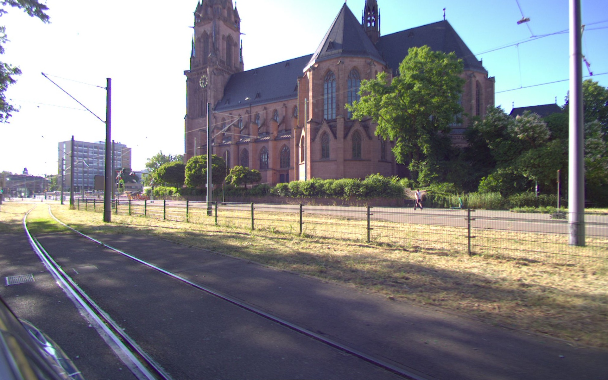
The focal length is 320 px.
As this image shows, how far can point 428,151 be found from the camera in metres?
34.1

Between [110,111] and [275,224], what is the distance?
1271cm

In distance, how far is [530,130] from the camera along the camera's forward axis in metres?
28.3

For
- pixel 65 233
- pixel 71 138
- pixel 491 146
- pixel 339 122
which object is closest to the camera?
pixel 65 233

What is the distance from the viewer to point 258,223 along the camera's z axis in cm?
1018

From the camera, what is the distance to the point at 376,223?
34.7 feet

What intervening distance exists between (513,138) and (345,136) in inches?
781

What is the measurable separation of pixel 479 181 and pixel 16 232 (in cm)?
3228

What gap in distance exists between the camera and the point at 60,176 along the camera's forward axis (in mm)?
50788

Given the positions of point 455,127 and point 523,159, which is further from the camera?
point 455,127

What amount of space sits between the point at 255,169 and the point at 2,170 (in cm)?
2760

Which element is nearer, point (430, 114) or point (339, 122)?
point (430, 114)

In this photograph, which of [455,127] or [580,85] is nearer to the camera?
[580,85]

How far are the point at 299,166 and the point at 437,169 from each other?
71.4 ft

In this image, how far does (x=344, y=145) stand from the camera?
4379 cm

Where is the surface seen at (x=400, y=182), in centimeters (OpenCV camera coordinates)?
(1042, -62, 3240)

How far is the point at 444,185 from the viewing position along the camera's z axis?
106 ft

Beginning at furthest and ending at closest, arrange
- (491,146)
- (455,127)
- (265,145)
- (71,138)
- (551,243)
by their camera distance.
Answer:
(265,145) → (455,127) → (491,146) → (71,138) → (551,243)

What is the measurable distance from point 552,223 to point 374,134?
32861 millimetres

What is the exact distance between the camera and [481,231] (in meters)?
8.81

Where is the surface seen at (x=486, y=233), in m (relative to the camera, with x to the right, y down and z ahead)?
(4.74, 1.09, 8.01)

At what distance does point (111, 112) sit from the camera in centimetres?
1701

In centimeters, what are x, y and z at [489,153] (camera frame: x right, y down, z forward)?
(2087, -377, 3477)
